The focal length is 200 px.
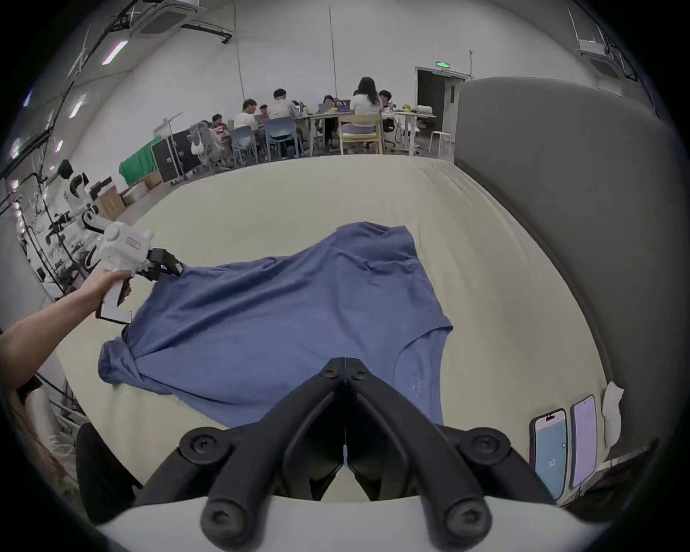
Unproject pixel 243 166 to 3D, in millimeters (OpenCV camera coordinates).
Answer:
(-2035, -2194, 3386)

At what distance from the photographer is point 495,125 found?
509mm

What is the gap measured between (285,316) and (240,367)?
0.106m

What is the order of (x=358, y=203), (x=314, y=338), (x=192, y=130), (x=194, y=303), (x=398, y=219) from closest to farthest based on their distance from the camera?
1. (x=314, y=338)
2. (x=194, y=303)
3. (x=398, y=219)
4. (x=358, y=203)
5. (x=192, y=130)

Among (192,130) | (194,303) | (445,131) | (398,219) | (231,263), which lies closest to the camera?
(194,303)

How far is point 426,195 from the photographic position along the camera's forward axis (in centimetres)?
62.1

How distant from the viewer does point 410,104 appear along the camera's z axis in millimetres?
4026

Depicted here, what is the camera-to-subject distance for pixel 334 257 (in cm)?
39.1

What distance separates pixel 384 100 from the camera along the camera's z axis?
2796 millimetres

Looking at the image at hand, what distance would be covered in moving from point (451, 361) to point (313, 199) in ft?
1.938

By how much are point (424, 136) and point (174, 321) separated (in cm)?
660.6

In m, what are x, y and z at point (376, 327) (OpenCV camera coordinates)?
(0.047, 0.076, 0.296)

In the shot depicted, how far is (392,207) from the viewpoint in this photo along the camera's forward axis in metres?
0.563

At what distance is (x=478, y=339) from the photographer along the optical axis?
0.876 feet

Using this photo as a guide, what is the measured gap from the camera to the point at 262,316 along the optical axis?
0.316m

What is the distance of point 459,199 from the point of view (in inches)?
23.91

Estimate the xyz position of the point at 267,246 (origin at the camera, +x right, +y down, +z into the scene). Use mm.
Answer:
(-183, -71, 461)

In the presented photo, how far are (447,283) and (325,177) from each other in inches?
26.14

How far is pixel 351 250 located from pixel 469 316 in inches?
9.83

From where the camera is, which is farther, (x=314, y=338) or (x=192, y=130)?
(x=192, y=130)

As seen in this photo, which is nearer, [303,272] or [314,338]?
[314,338]

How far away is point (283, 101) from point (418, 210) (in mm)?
3055

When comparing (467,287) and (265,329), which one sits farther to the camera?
(467,287)
